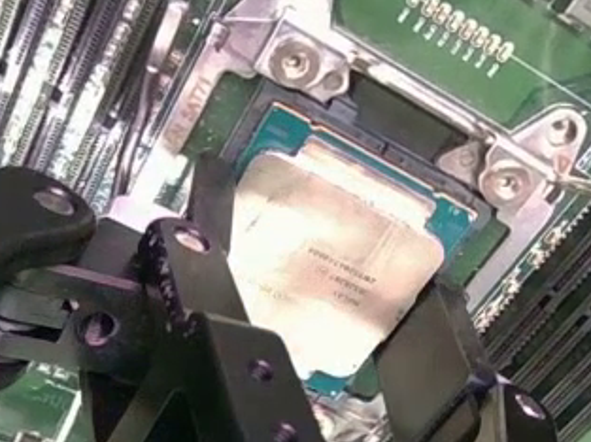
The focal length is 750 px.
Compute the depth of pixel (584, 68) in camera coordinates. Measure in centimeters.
14.1 cm
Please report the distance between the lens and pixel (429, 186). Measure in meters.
0.146 m
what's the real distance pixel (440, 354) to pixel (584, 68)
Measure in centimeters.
5.8 cm
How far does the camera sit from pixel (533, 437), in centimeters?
11.4 cm
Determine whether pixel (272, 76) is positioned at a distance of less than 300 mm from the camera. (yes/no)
yes
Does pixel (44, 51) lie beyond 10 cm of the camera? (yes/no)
yes
